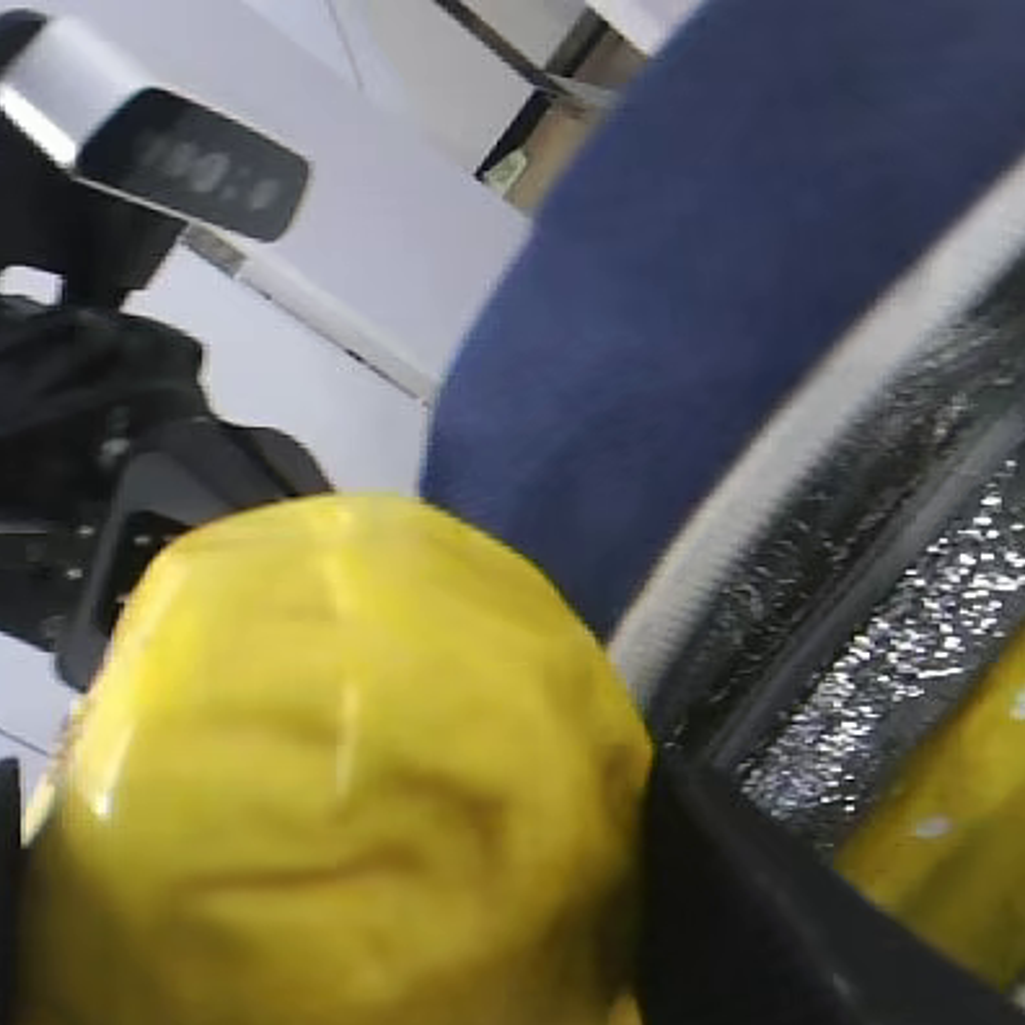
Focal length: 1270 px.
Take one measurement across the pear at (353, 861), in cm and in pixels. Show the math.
Physical size ~ 5.2 cm
Opposite edges: (41, 830), (633, 889)
Apparent size = sqrt((633 - 41)**2 + (889 - 830)**2) = 595 px
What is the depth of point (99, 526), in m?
0.244
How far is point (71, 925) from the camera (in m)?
0.105
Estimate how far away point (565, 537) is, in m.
0.173
